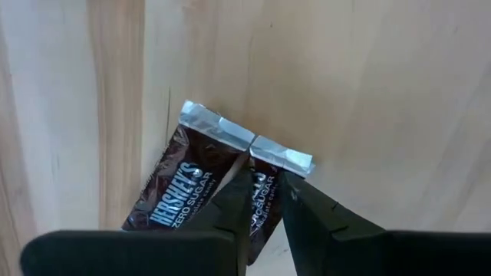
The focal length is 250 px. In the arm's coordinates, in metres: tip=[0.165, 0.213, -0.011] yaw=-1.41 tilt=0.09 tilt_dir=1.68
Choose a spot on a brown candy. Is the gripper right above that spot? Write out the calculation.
Brown candy: at (261, 201)
Spot straight below the gripper: (270, 183)
Offset right in the image ≈ -0.004 m
Offset up in the image ≈ -0.007 m
Image right, in the arm's axes = (cos(yaw), sin(yaw)) = (cos(-1.41), sin(-1.41)) = (0.160, -0.987)
Image up, in the arm's axes = (-sin(yaw), cos(yaw)) = (0.987, 0.160)
Move = offset right × image right + offset up × image up = -0.004 × (0.160, -0.987) + (-0.007) × (0.987, 0.160) = (-0.008, 0.003) m
Goal = tip + move = (0.165, 0.213) + (-0.008, 0.003) = (0.157, 0.216) m
Distance to move = √((-0.008)² + 0.003²) = 0.009 m
Lined up (within 0.02 m)? 0.009 < 0.02, so yes
